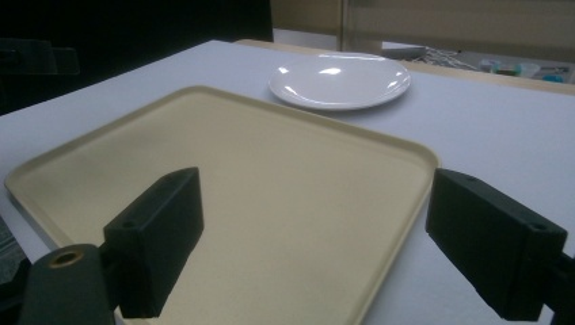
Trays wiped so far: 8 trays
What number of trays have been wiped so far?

So far, 8 trays have been wiped.

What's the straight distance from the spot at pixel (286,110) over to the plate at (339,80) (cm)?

13.2 cm

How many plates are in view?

One plate.

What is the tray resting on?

The white table.

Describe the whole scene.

An empty beige tray lies on a white tabletop, with a shiny white plate just behind it. Dark gripper fingers reach in from the left and right, and some clutter can be seen in the background beyond the table.

